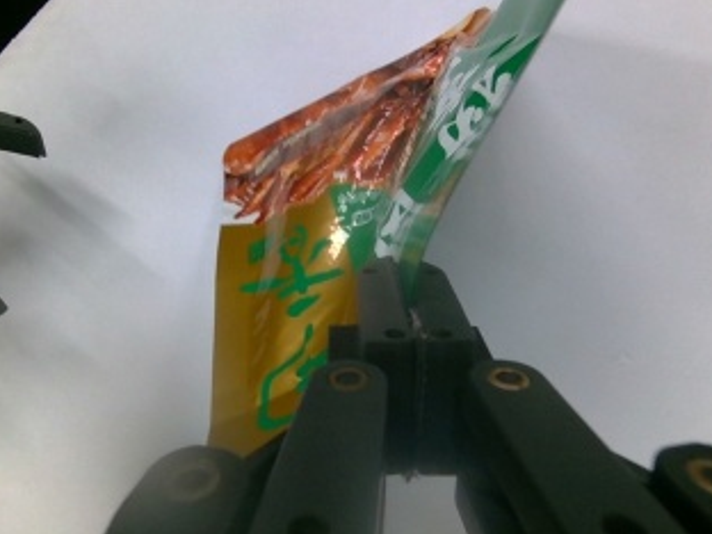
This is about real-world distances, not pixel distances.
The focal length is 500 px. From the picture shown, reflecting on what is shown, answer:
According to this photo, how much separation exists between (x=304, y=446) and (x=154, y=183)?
10.39 inches

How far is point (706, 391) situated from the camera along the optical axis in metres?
0.183

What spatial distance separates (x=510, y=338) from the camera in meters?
0.208

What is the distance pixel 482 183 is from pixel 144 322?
18.7 cm

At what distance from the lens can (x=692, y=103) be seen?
0.216 metres

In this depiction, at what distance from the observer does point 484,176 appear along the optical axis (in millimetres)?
232

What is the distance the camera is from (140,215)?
0.935ft

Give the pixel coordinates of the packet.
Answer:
(350, 224)

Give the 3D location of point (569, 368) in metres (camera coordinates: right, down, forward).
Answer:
(0.085, 0.041, 0.198)

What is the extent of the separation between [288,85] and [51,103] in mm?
179

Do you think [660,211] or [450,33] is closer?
[660,211]

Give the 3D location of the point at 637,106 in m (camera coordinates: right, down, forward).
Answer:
(0.126, -0.072, 0.222)

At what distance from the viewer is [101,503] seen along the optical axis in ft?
0.787

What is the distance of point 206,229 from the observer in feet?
0.882

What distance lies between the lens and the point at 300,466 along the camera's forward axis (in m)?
0.057

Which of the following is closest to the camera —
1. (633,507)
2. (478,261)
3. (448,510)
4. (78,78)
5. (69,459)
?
(633,507)

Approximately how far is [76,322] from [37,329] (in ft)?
0.091

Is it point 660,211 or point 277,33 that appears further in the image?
point 277,33
